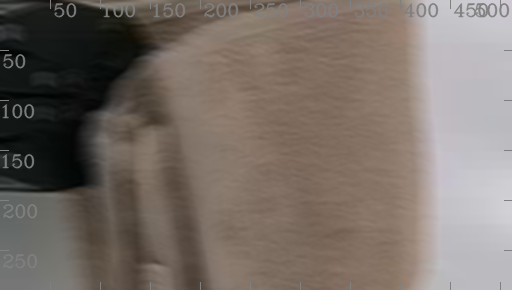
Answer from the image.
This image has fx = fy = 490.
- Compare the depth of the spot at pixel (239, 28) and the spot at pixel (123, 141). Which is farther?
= spot at pixel (239, 28)
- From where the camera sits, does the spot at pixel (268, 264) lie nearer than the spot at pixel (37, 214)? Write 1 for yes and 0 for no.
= 0
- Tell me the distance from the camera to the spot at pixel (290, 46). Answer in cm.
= 21.4
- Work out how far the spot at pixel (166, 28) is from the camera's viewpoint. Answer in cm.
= 20.0
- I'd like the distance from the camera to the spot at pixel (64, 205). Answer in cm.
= 20.0
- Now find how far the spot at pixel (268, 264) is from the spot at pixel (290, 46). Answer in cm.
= 9.7
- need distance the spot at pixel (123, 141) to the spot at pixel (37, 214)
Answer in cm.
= 6.1
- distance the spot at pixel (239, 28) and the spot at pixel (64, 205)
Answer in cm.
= 9.5
